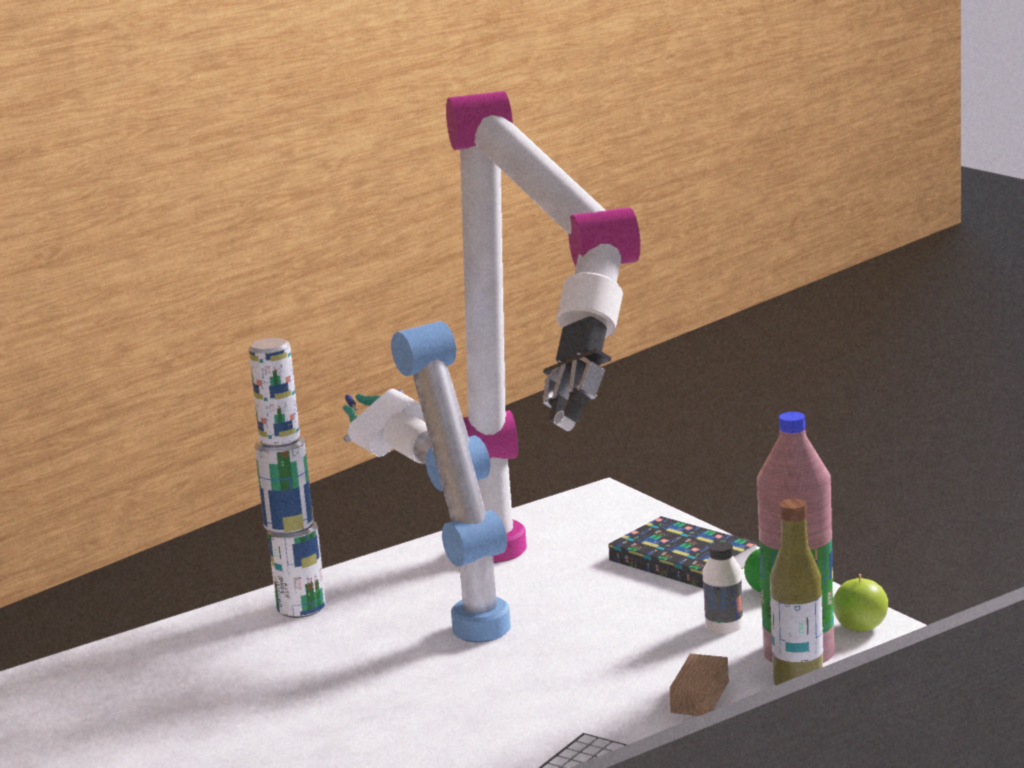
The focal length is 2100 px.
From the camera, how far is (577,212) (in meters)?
2.526

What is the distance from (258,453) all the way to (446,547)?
0.277 m

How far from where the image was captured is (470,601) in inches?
106.04

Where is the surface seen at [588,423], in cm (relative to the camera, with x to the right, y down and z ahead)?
(21.9, 11.3, 601.8)

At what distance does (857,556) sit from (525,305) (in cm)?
155.1

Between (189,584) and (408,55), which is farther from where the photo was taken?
(408,55)

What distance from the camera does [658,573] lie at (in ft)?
9.354

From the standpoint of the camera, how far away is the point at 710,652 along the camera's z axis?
8.607ft

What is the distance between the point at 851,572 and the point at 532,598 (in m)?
2.270

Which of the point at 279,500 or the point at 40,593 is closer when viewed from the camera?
the point at 279,500

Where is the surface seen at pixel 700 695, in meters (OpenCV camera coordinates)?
(0.220, 0.364, 2.459)

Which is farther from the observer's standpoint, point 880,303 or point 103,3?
point 880,303

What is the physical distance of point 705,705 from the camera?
2.461 metres

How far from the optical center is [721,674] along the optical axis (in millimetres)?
2507

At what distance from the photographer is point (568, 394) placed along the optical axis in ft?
8.008

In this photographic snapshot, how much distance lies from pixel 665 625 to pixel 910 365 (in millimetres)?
3744

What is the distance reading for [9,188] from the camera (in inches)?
192.69
